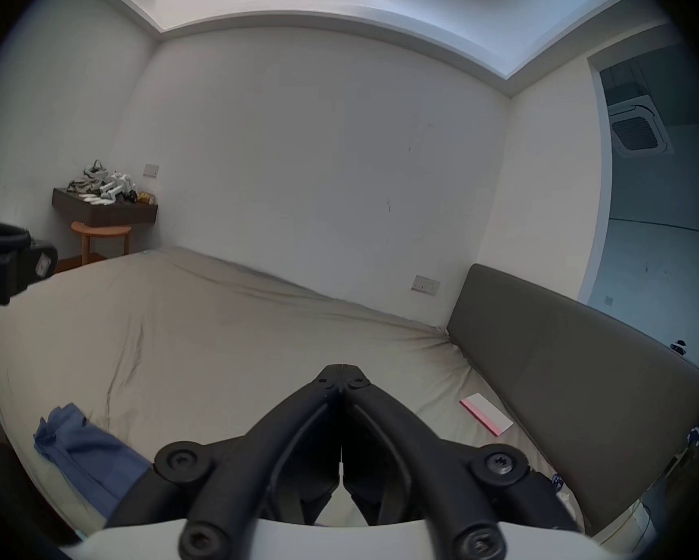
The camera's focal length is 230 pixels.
- From the camera, how far is the spot at pixel (400, 292), in inches?
- 57.2 inches
- Determine whether the spot at pixel (388, 83) is located at a distance greater than 68 inches from the camera. Answer yes or no.
- no
- Along the viewing direction, how far away is the spot at pixel (191, 291), in inches?
- 34.7 inches
- What is the distance between the camera and the spot at pixel (242, 184), in inches?
- 50.3 inches
- Which is farther out, the spot at pixel (488, 294) or the spot at pixel (489, 399)?
- the spot at pixel (488, 294)
